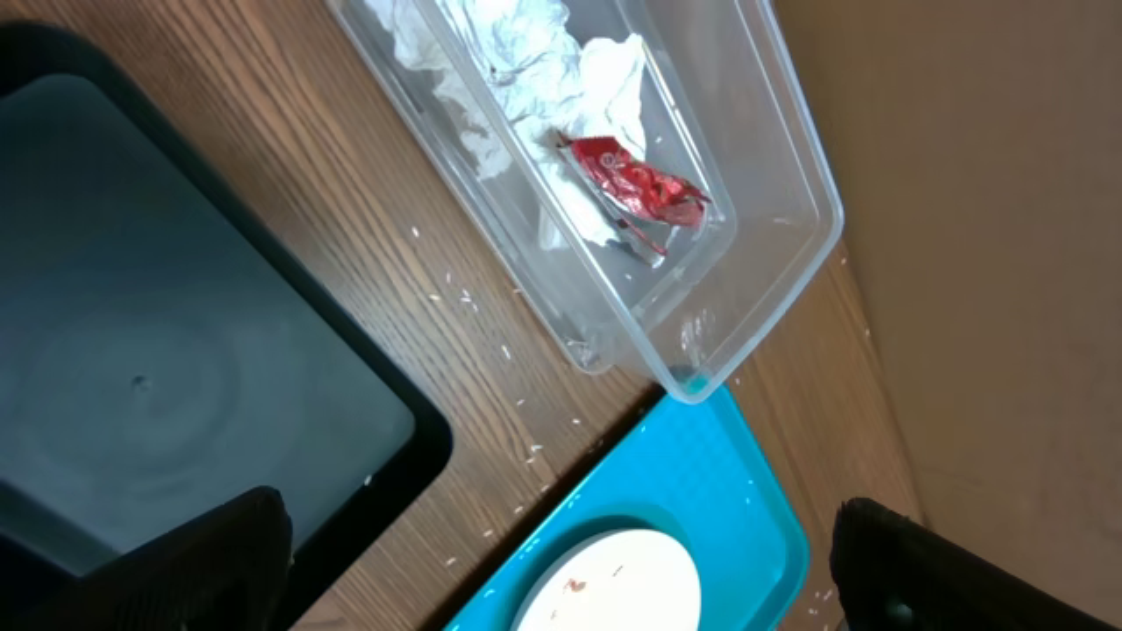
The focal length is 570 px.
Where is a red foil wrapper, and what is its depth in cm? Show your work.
Pixel: (653, 193)
Edge pixels: (617, 204), (642, 161)
Span in pixels = √((642 − 617)² + (204 − 161)²) = 50 px
Real span ≈ 3.3 cm
Distance from the camera = focal length × real span / span in pixels = 570 × 3.3 / 50 = 37.6 cm
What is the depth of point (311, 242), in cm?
31.1
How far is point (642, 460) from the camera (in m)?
0.456
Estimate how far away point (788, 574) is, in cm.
57.8
